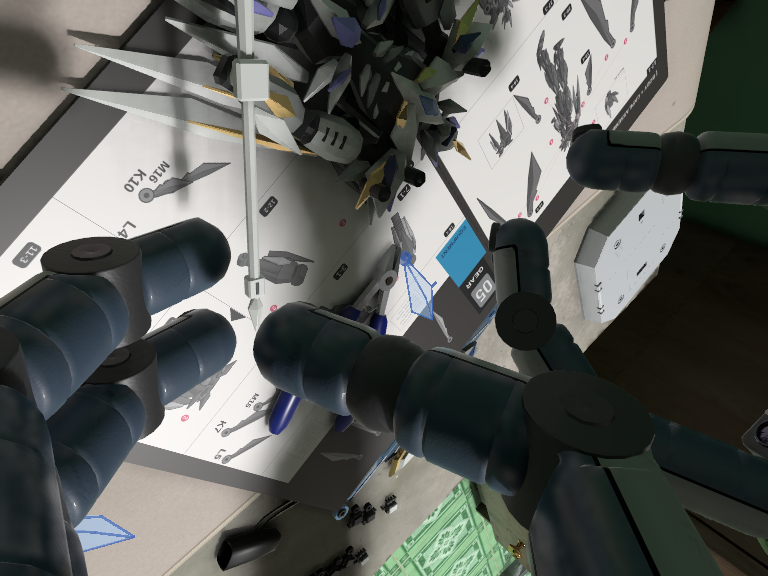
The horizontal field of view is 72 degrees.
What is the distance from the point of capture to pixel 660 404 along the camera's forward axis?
2.149 feet

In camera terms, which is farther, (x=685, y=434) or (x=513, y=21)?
(x=513, y=21)

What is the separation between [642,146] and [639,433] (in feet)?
0.33

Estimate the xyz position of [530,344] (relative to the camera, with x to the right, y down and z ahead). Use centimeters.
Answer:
(3.9, 1.5, 14.2)

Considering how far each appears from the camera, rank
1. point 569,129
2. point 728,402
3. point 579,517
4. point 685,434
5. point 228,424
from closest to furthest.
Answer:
point 579,517 < point 685,434 < point 228,424 < point 569,129 < point 728,402

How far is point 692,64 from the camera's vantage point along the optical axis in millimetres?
403

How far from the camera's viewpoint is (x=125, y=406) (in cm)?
9.9

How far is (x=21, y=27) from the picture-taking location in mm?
140

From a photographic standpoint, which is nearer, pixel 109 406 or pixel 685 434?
pixel 109 406

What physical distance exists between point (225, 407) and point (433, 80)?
0.17 meters

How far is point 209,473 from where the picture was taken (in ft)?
0.84

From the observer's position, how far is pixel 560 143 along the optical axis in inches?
12.95

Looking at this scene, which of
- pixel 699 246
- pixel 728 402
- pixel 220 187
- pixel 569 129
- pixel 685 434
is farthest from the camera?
pixel 699 246

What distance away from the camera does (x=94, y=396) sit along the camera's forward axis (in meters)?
0.10

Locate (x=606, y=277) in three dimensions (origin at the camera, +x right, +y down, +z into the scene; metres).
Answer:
(0.186, -0.009, 0.445)

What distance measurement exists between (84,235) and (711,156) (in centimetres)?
18.8

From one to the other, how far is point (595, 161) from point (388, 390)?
0.337 feet

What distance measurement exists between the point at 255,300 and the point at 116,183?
0.189 ft

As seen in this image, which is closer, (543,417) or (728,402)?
(543,417)

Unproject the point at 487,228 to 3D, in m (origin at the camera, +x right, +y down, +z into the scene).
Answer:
(0.062, -0.036, 0.318)

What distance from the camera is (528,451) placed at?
0.267 ft

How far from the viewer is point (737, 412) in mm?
627

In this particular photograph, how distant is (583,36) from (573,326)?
270mm
